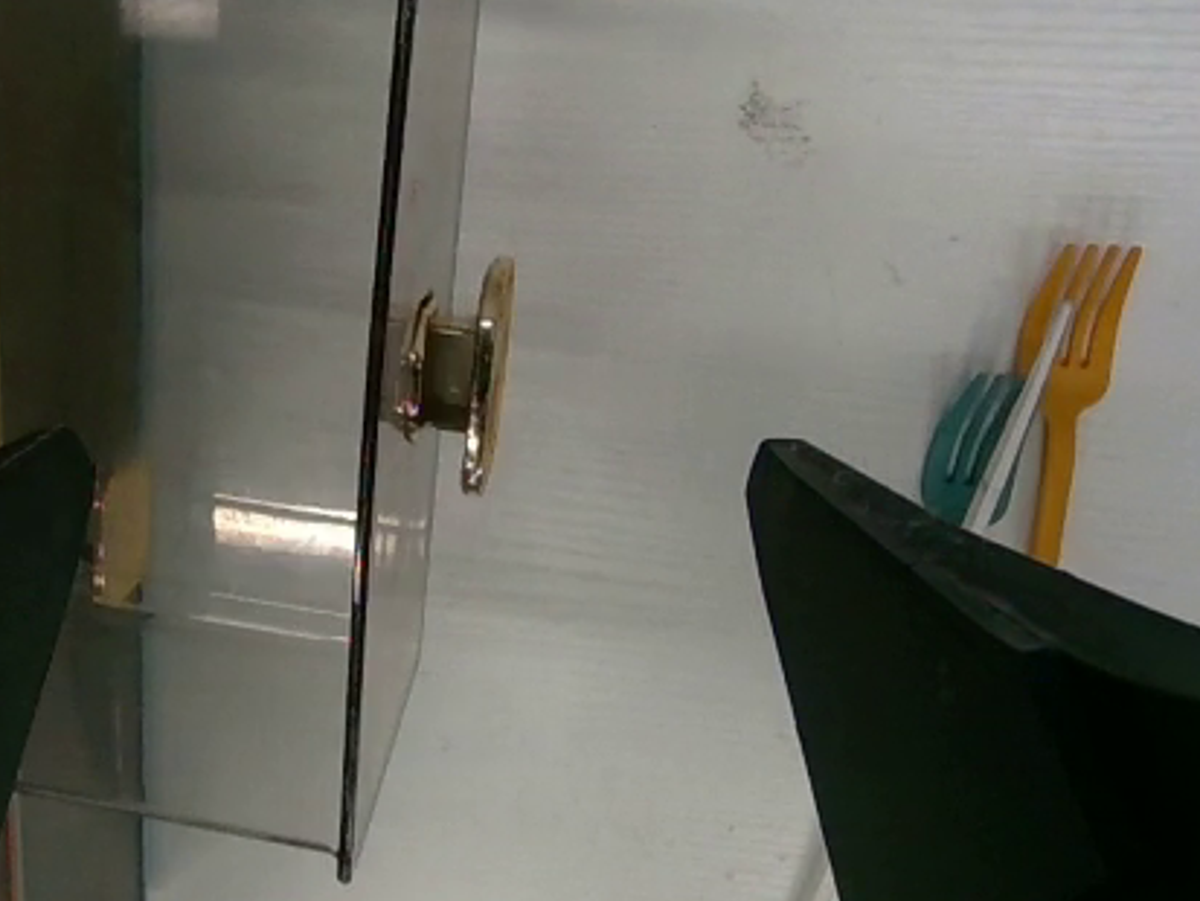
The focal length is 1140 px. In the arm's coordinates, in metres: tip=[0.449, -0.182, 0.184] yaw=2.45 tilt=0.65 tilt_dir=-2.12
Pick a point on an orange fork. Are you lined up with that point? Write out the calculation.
Orange fork: at (1093, 274)
Going straight down, the gripper lands at: (449, 382)
Offset right in the picture ~ 0.147 m
Offset up in the picture ~ 0.000 m
Picture right, in the arm's axes = (cos(yaw), sin(yaw)) = (cos(2.45), sin(2.45)) = (-0.770, 0.638)
Picture up, in the arm's axes = (-sin(yaw), cos(yaw)) = (-0.638, -0.770)
Move = offset right * picture right + offset up * picture up = 0.147 * (-0.770, 0.638) + 0.000 * (-0.638, -0.770) = (-0.113, 0.094) m
Goal = tip + move = (0.449, -0.182) + (-0.113, 0.094) = (0.336, -0.088) m
Length of the move = sqrt((-0.113)**2 + 0.094**2) = 0.147 m
Lined up (within 0.02 m)? 0.147 >= 0.02, so no
